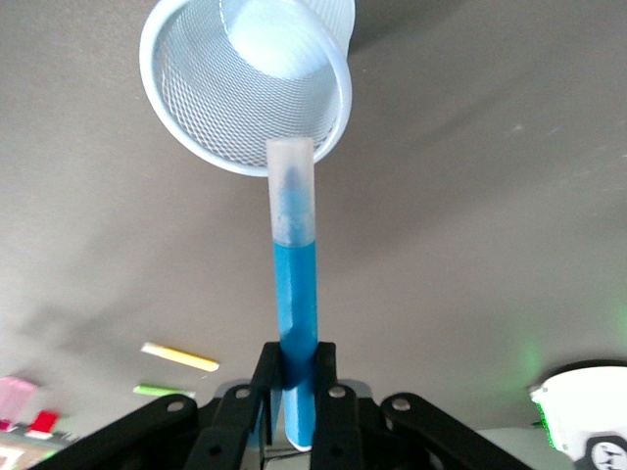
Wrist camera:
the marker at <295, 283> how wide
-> 1.5 centimeters
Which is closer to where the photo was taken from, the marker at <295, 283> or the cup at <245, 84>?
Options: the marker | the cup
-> the marker
